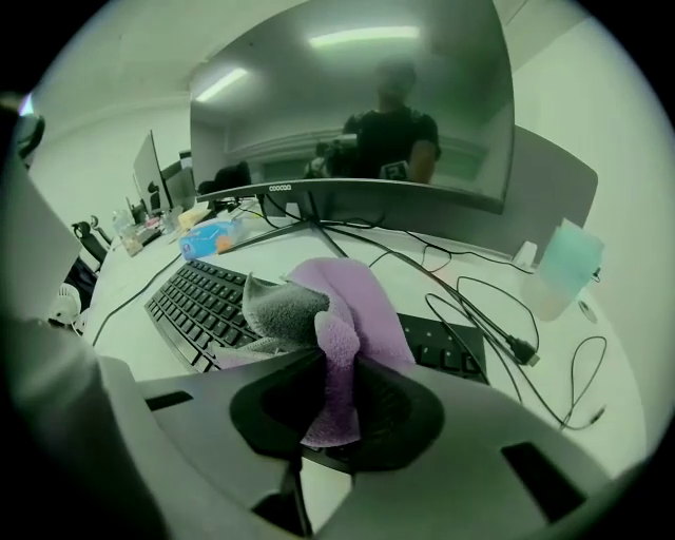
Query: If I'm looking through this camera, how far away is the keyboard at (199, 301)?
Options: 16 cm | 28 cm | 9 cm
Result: 16 cm
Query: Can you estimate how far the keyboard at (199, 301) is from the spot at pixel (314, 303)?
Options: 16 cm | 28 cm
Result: 16 cm
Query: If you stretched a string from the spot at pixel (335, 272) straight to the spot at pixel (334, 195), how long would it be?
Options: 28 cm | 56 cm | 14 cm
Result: 28 cm
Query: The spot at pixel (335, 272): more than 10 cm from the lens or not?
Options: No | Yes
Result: Yes
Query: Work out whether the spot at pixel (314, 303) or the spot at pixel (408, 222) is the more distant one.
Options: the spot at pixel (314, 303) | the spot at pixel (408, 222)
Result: the spot at pixel (408, 222)
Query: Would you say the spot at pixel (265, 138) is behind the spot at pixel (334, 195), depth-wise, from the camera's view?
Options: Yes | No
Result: No
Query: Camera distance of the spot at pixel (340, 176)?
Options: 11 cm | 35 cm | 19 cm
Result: 19 cm
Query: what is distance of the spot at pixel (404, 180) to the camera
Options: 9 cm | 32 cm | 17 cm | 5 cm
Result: 17 cm
